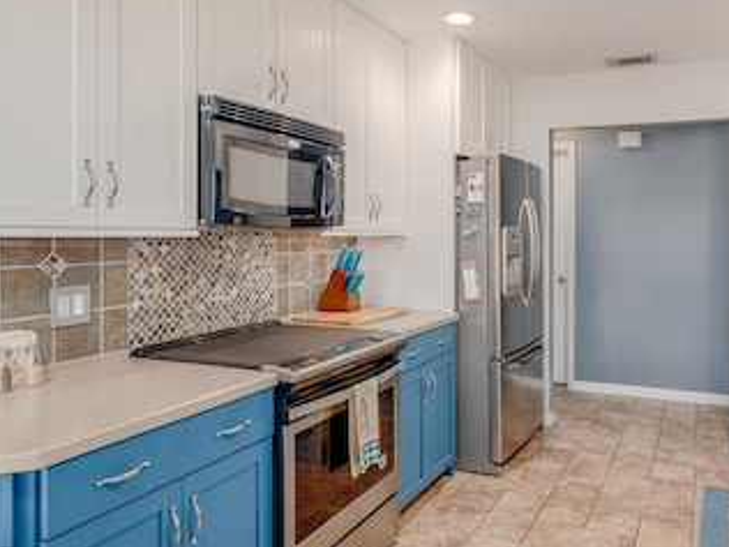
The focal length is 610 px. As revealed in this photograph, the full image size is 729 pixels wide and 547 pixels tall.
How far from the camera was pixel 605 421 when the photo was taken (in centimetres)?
415

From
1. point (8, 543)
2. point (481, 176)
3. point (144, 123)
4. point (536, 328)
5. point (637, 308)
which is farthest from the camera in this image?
point (637, 308)

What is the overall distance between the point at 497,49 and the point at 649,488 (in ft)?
8.45

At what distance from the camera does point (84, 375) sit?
2.01 meters

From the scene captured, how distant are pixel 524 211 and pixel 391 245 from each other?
0.84 meters

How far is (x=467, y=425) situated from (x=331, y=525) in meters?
1.36

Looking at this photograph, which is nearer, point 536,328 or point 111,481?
point 111,481

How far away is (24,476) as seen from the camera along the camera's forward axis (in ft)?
4.52

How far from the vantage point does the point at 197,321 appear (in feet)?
8.59

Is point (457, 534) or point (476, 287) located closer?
point (457, 534)

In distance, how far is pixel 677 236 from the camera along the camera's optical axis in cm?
438

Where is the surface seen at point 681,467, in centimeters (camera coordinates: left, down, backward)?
(-182, 110, -329)

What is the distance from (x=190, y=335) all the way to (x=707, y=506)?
252 centimetres

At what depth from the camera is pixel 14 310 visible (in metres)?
2.02

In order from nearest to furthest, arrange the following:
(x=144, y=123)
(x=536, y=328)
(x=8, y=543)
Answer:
1. (x=8, y=543)
2. (x=144, y=123)
3. (x=536, y=328)

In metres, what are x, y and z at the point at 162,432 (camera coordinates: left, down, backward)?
(0.48, 0.39, -1.64)

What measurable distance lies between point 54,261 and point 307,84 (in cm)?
122

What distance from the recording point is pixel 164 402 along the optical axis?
1677mm

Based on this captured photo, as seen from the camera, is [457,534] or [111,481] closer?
[111,481]

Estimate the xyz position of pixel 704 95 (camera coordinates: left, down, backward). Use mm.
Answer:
(-2114, -1102, -3457)

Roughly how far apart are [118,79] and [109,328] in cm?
86

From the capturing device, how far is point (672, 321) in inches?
175

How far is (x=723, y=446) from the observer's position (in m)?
3.54
